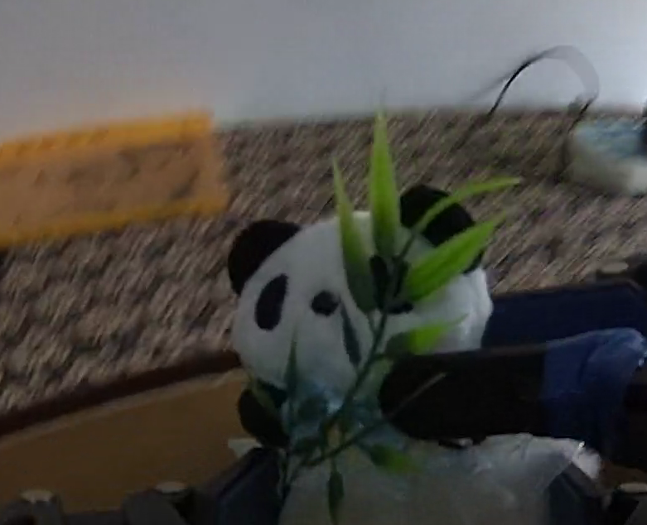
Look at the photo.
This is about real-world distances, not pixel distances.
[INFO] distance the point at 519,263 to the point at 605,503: 15.0 inches.
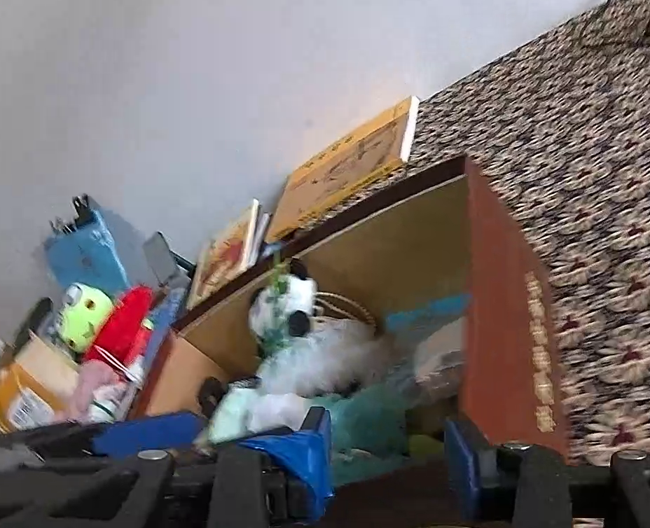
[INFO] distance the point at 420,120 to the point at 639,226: 17.2 inches.
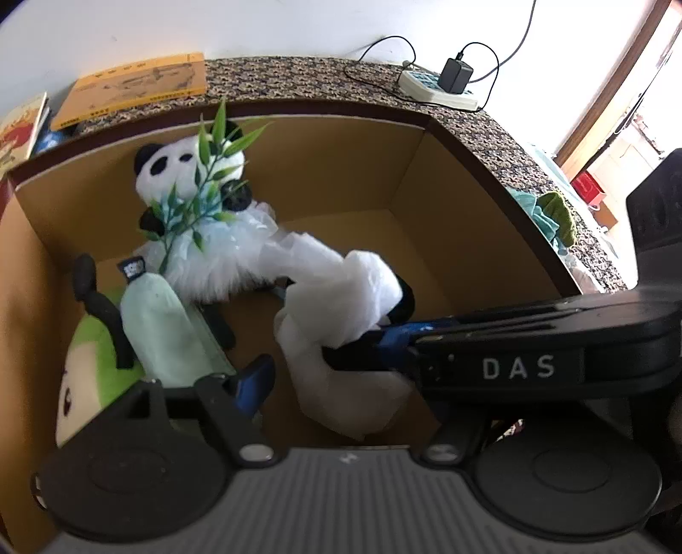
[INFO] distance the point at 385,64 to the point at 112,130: 26.0 inches.
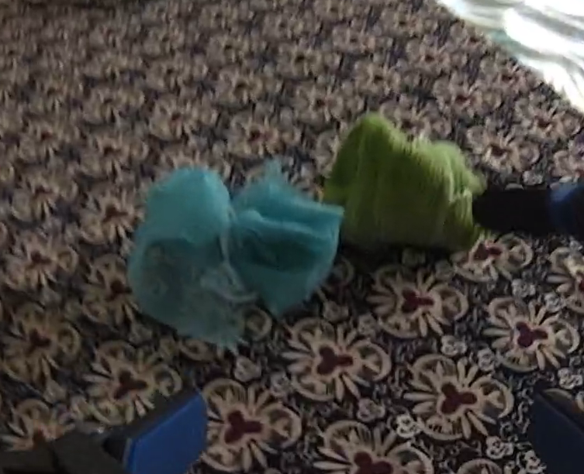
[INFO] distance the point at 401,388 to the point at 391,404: 0.3 inches.
